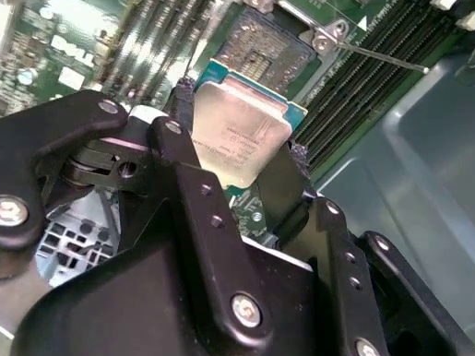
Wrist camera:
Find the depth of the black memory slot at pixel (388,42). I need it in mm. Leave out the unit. 211
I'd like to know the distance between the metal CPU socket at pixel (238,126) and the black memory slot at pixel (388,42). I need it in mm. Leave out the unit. 126
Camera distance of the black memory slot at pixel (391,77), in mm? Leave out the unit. 224
